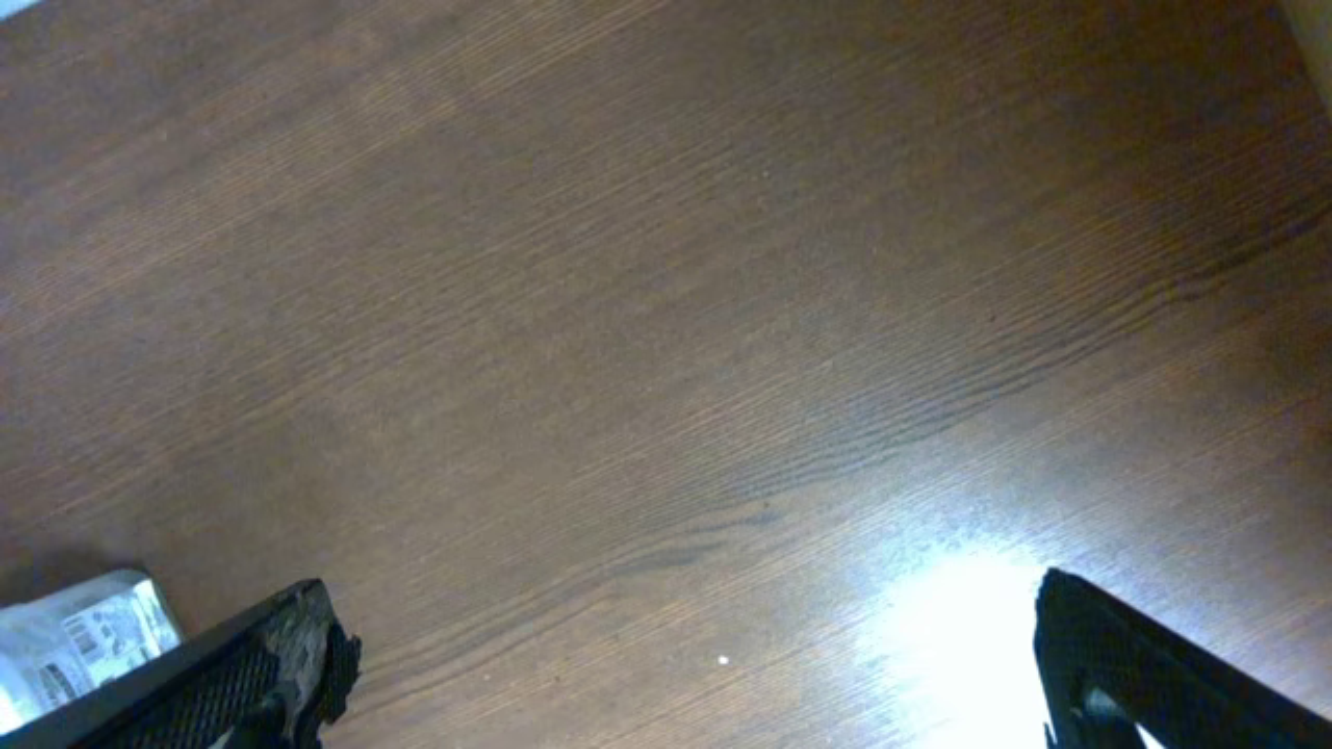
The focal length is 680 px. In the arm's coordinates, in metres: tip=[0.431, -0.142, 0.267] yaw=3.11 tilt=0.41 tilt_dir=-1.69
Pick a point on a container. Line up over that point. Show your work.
Container: at (80, 635)
Spot straight below the gripper: (643, 426)
Gap right in the picture ~ -0.253 m
Gap up in the picture ~ -0.089 m
Picture right, in the arm's axes = (cos(yaw), sin(yaw)) = (cos(3.11), sin(3.11)) = (-1.000, 0.032)
Picture up, in the arm's axes = (-sin(yaw), cos(yaw)) = (-0.032, -1.000)
Move = gap right * picture right + gap up * picture up = -0.253 * (-1.000, 0.032) + (-0.089) * (-0.032, -1.000) = (0.256, 0.081) m
Goal = tip + move = (0.431, -0.142) + (0.256, 0.081) = (0.687, -0.061) m
Distance to move = sqrt(0.256**2 + 0.081**2) = 0.269 m
Already lined up (within 0.02 m)? 0.269 >= 0.02, so no
